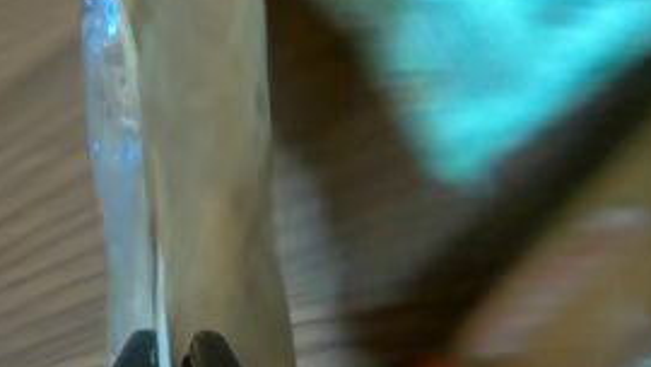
So how far is the surface at (589, 360) from the surface at (430, 39)? ~94 millimeters.
At what distance from the camera does the surface at (3, 211) appear? ~291 millimeters.
Say the depth of the surface at (430, 39). ~237 millimeters.
Depth reading at the surface at (548, 194)? ~241 millimeters.
Need to know if the surface at (345, 68) is further from the camera than the surface at (589, 360). Yes.
Please tell me the depth of the surface at (440, 194) as seen from the camera. ~248 millimeters.
Quick one: depth of the surface at (355, 187)? ~254 millimeters.
Please estimate how far the surface at (355, 187) lies from the surface at (548, 194). ~55 millimeters.
